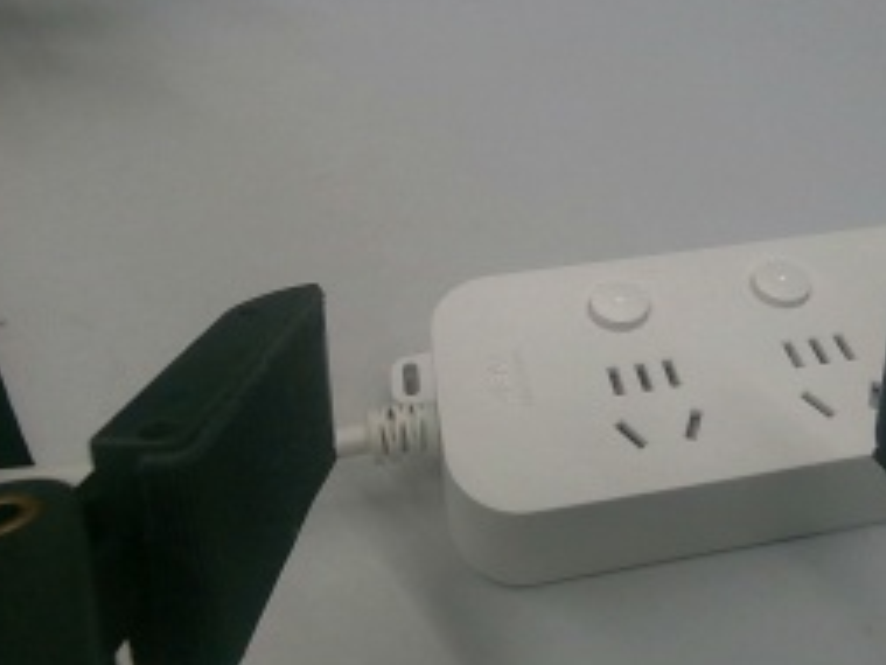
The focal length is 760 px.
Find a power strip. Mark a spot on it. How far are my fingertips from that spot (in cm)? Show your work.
Where the fingertips would meet: pixel (580, 323), depth: about 11.2 cm
Power strip: pixel (831, 369), depth: about 17.2 cm
Ahead = object depth - fingertip depth = 17.2 - 11.2 = 6.0 cm
Right of the fingertips: about 6.1 cm
Down from the fingertips: about 1.4 cm
Distance = sqrt(ahead^2 + right^2 + down^2) = sqrt(6.0^2 + 6.1^2 + 1.4^2) = 8.7 cm
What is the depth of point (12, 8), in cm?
37.4
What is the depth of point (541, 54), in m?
0.344
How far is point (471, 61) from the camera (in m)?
0.338
